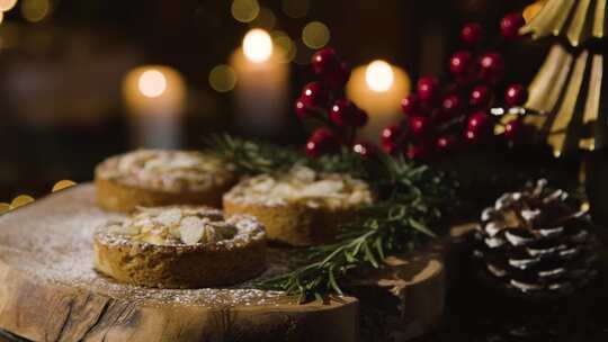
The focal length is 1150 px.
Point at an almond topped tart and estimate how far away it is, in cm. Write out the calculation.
Location: (181, 249)
Endpoints: (94, 246), (265, 246)
Apparent size = 265 - 94 = 171 px
True size: about 7.0 cm
Distance from the camera = focal length * true size / apparent size = 1150 * 7.0 / 171 = 47.1 cm
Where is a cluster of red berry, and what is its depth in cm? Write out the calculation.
Location: (459, 101)
Endpoints: (405, 153), (522, 24)
Apparent size = sqrt((522 - 405)^2 + (153 - 24)^2) = 174 px
True size: about 8.2 cm
Distance from the camera = focal length * true size / apparent size = 1150 * 8.2 / 174 = 54.2 cm
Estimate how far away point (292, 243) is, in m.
0.524
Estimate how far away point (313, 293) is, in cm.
44.9
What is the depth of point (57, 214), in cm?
56.3
